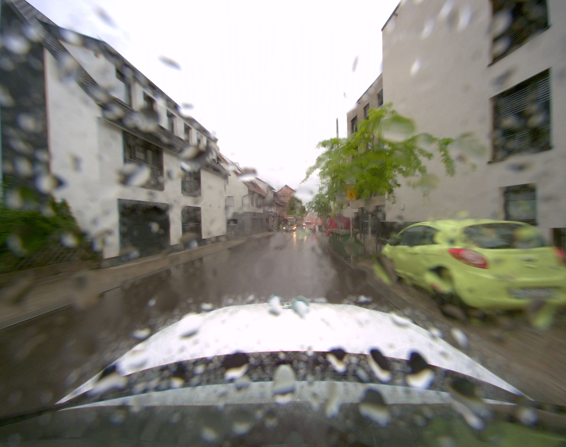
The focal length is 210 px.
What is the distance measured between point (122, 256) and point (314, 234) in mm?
32720

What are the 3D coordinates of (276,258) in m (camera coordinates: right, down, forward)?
(-0.46, 1.54, 9.15)

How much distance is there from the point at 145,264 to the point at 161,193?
385 centimetres

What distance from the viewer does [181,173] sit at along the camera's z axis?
12.9 metres

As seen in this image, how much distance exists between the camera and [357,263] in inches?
314

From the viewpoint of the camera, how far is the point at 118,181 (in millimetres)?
8249

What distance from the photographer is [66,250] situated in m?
6.53

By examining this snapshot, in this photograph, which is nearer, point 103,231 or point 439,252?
point 439,252

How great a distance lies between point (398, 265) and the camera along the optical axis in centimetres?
492

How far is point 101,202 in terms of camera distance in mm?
7628

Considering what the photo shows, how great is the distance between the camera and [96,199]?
763 cm

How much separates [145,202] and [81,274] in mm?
3723

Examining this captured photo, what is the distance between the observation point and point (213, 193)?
1672 centimetres

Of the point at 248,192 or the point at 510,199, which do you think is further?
the point at 248,192

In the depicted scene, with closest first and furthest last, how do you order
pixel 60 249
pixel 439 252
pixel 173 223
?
pixel 439 252 < pixel 60 249 < pixel 173 223

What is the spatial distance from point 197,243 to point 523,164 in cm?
1584

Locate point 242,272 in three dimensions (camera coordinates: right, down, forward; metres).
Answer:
(-1.41, 1.57, 6.68)

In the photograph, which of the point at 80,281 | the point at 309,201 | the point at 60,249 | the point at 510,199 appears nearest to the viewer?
the point at 80,281

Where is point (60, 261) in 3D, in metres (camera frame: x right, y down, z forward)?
(-6.86, 1.17, 6.40)

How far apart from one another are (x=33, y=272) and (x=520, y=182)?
14837 millimetres

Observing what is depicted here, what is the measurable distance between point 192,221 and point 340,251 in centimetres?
982

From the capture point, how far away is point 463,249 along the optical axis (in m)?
3.25

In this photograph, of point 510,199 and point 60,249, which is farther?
point 510,199
